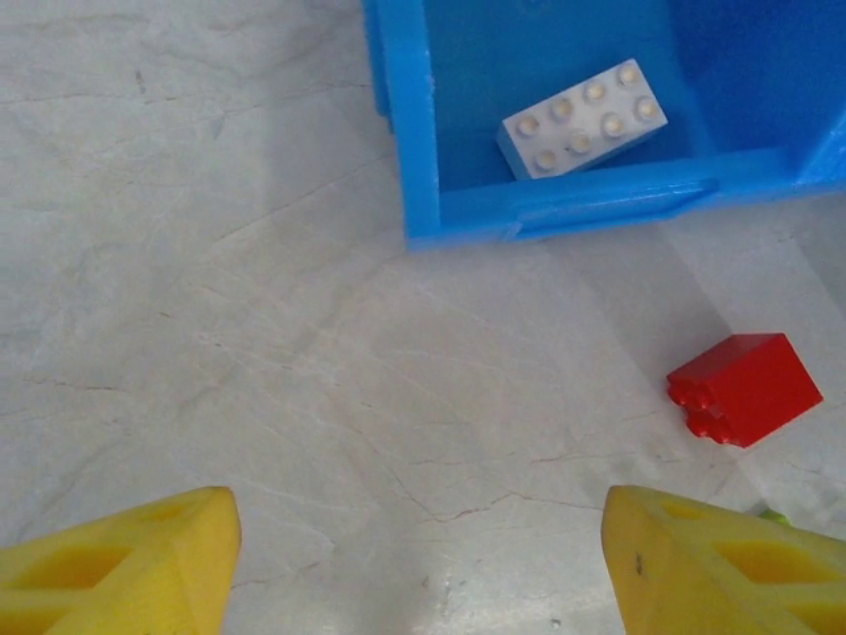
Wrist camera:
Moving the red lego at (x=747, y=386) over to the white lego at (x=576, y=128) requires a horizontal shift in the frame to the left.
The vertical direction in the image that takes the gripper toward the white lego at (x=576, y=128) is up.
